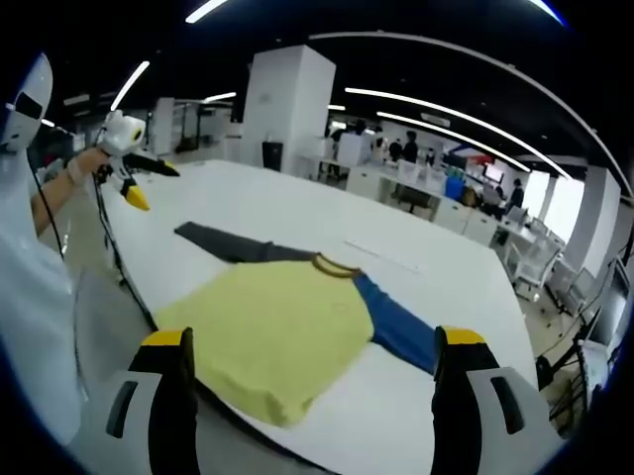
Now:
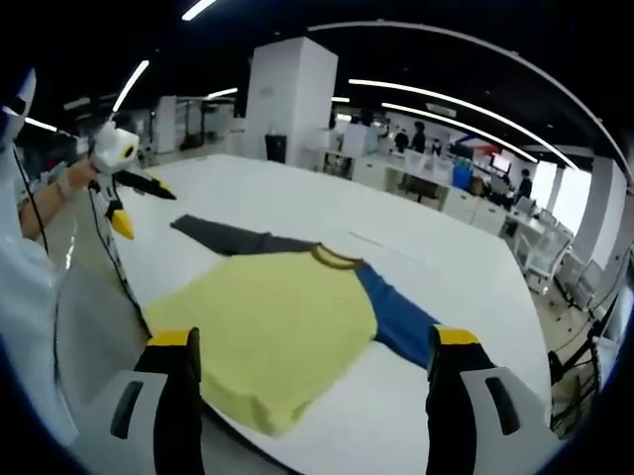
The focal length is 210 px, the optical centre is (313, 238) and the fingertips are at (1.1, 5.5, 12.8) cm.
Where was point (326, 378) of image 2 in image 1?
[329, 375]
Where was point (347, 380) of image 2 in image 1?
[346, 379]
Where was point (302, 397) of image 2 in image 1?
[307, 393]
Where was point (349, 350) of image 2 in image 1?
[348, 352]
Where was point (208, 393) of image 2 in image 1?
[221, 390]
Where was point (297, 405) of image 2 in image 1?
[304, 400]
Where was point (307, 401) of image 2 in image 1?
[312, 397]
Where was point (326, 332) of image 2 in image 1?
[327, 335]
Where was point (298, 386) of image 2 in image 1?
[305, 383]
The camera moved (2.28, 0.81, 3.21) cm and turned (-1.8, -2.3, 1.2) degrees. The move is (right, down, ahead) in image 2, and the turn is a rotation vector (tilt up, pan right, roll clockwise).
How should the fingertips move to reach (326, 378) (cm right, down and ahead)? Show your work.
Same point in image 1: (329, 375)
Lens distortion: too large to triangulate
Depth by eye ≈ 24.3 cm
Right of the camera ≈ 1.8 cm
Down from the camera ≈ 19.3 cm
From the fingertips = (right, down, depth) - fingertips = (1.8, 19.3, 24.3) - (1.1, 5.5, 12.8) = (0.7, 13.8, 11.5) cm
Would closing now pinch that exact spot? no
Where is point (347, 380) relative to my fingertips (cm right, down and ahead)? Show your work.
Same point in image 1: (346, 379)
Lens distortion: too large to triangulate
Depth by eye ≈ 24.8 cm
Right of the camera ≈ 4.9 cm
Down from the camera ≈ 20.4 cm
From the fingertips = (right, down, depth) - fingertips = (4.9, 20.4, 24.8) - (1.1, 5.5, 12.8) = (3.8, 14.9, 12.0) cm
Would closing now pinch that exact spot? no
